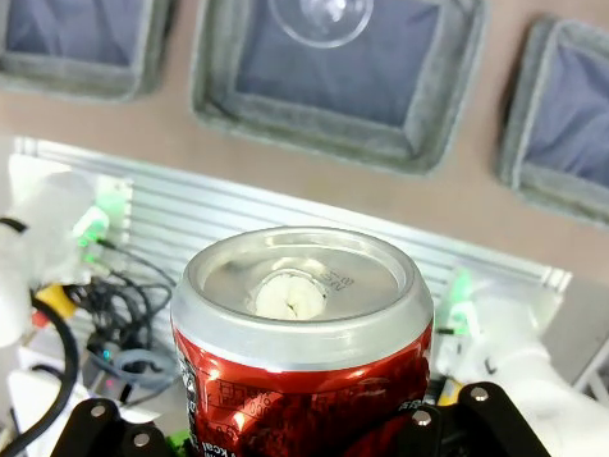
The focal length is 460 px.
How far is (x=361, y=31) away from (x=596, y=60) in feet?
0.997

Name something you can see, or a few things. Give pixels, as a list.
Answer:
- red can (302,314)

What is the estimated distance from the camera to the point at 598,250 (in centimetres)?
60.8

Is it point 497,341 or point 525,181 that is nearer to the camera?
point 525,181

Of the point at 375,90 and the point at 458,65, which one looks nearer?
the point at 458,65

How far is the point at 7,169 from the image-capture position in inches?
61.46

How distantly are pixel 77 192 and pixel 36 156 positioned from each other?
0.400 feet

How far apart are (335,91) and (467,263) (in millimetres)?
412

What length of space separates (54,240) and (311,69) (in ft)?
1.533

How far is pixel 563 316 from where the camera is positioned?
1.724 m

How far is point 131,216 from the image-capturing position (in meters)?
0.790

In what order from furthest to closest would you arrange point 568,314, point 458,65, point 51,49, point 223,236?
point 568,314, point 223,236, point 51,49, point 458,65

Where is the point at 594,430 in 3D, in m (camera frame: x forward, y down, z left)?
(0.489, 0.257, -0.381)

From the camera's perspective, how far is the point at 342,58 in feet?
1.712

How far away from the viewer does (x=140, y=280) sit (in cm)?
83.7

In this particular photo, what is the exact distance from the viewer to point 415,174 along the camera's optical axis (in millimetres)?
502

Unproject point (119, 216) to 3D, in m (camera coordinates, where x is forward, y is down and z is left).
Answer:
(0.782, -0.022, 0.323)

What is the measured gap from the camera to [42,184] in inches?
28.58
